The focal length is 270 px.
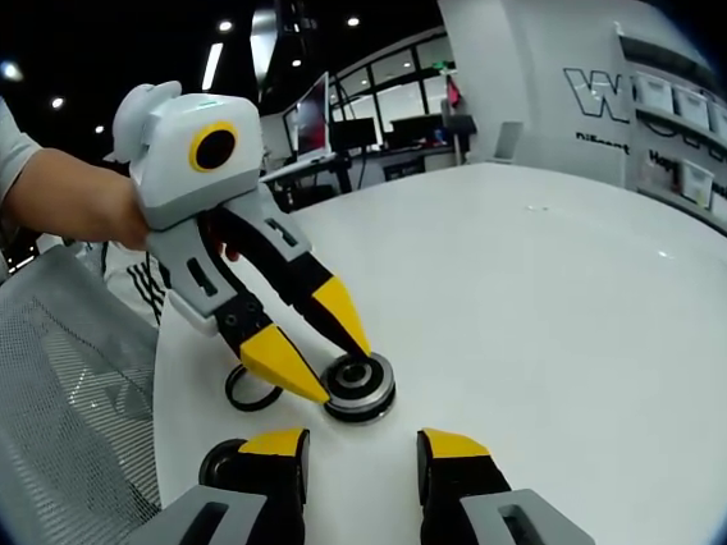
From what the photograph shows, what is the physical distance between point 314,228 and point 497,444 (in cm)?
43.4

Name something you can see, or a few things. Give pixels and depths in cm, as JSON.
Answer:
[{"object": "wheel", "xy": [359, 384], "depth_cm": 13.1}]

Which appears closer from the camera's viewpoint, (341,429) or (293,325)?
(341,429)

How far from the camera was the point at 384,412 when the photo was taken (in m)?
0.13

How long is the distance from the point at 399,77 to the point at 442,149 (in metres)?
2.00

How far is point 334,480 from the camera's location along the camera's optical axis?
0.10 m

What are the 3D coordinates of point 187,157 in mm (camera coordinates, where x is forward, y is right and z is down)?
(105, -86, -59)

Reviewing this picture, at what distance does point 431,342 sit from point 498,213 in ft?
1.04

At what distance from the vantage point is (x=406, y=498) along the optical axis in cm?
8.7

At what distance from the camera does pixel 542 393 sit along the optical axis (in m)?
0.12

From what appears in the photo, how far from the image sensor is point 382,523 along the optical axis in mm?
78

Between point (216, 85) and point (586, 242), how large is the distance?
4.32 meters

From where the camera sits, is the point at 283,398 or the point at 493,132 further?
the point at 493,132

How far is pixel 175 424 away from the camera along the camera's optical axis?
13.7 cm

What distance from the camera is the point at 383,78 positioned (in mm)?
3321

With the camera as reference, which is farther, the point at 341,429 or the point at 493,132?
the point at 493,132

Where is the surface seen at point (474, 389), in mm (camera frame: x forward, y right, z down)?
(135, 63, 66)

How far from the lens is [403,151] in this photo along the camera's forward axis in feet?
6.52
